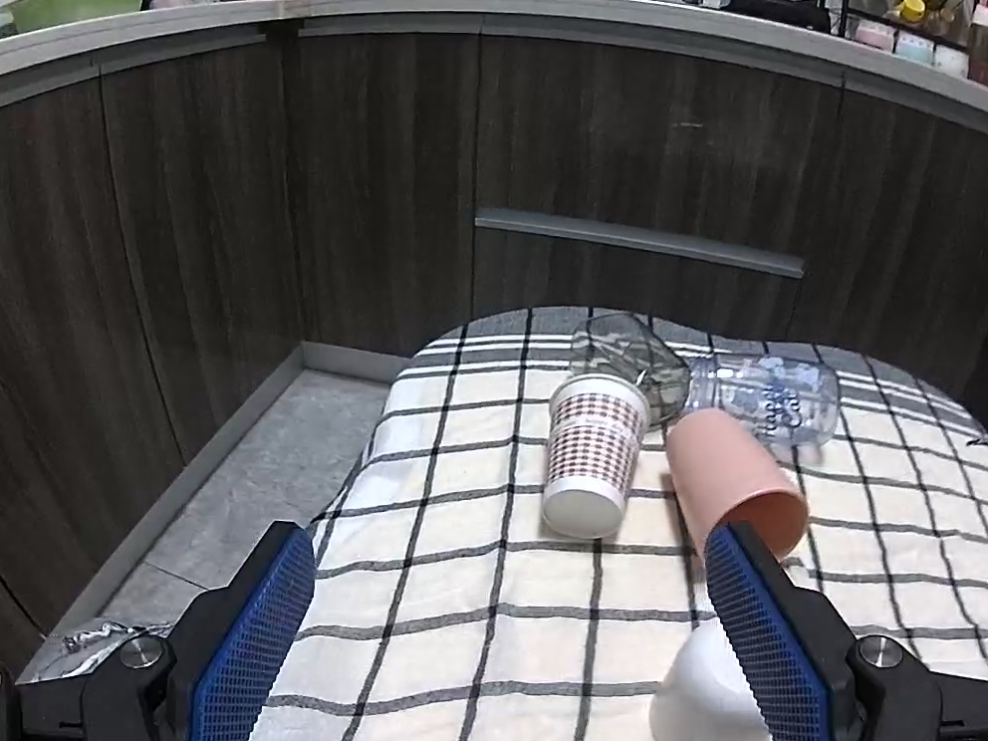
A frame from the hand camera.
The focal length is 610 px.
the patterned paper cup @ (597,413) ↔ the pink cup @ (724,476) distance: 3.6 inches.
the patterned paper cup @ (597,413) z-depth: 15.4 inches.
estimated width of the patterned paper cup @ (597,413): 2.2 inches.
true length of the patterned paper cup @ (597,413): 4.3 inches.
